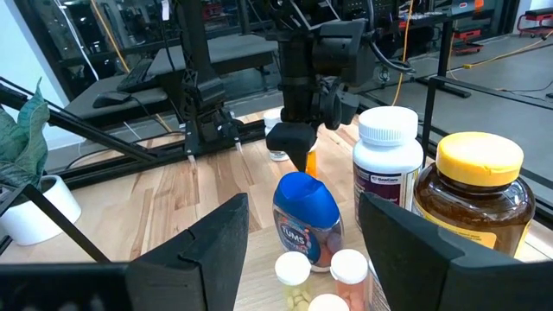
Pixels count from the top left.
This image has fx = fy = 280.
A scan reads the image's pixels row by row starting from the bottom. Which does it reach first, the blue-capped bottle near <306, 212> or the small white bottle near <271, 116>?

The blue-capped bottle

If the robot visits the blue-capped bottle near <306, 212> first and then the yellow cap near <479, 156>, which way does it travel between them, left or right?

Right

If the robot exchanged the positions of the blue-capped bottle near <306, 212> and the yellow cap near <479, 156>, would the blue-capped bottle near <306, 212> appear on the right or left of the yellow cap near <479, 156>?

Right

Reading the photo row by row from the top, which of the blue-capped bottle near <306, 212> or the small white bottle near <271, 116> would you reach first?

The small white bottle

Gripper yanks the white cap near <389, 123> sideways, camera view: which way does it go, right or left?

Left

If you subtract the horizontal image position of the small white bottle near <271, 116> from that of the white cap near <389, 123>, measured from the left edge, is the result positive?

Yes

